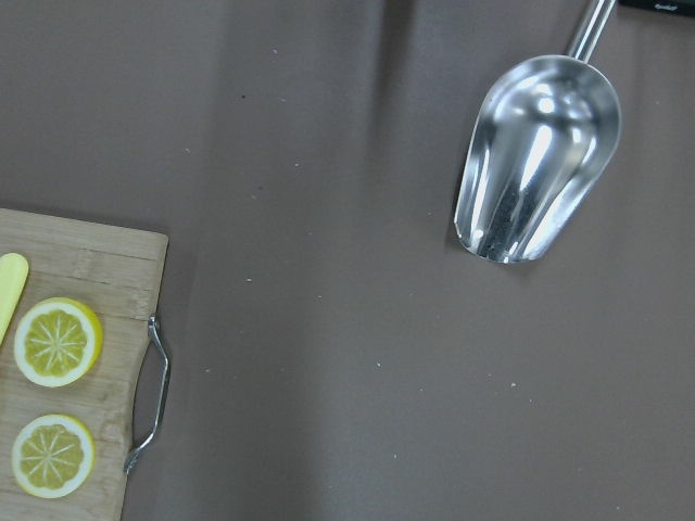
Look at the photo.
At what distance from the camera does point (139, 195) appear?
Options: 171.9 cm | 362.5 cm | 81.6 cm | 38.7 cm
38.7 cm
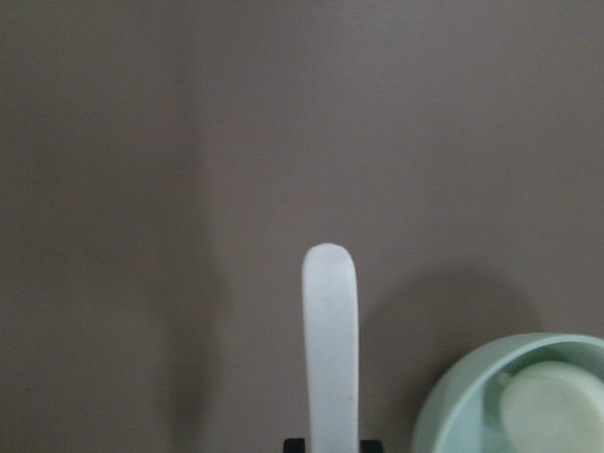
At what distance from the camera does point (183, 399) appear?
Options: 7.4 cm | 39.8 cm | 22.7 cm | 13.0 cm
22.7 cm
